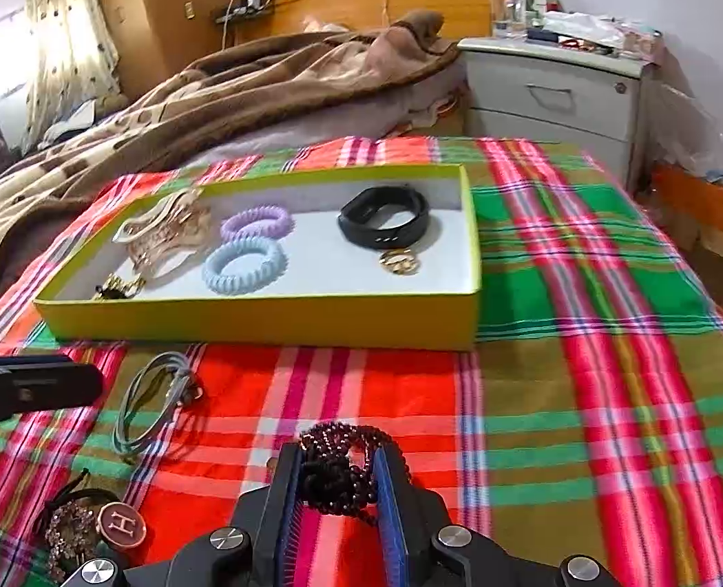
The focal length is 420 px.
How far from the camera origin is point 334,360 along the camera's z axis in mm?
197

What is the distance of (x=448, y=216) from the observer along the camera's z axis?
292 millimetres

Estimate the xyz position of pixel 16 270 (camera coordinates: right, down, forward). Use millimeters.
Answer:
(-495, -53, 466)

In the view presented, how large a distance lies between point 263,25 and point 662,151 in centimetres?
175.8

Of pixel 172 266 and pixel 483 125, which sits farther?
pixel 483 125

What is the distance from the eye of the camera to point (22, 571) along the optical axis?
11.0cm

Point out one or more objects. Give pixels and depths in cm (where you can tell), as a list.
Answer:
- brown blanket [174,109]
- grey nightstand [550,87]: 74.5 cm
- dark red bead bracelet [342,469]

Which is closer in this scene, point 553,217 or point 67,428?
point 67,428

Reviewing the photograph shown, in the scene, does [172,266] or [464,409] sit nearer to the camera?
[464,409]

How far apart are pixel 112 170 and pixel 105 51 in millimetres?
2208

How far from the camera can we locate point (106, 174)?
0.567 metres

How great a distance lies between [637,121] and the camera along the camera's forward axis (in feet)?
2.224

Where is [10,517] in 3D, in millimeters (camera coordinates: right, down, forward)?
(-174, 104, 132)

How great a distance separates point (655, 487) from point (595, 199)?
240mm

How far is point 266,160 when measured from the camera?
0.417 m

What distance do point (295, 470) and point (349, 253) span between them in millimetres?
178

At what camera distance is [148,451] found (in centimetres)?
16.3

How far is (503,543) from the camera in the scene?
0.394 feet
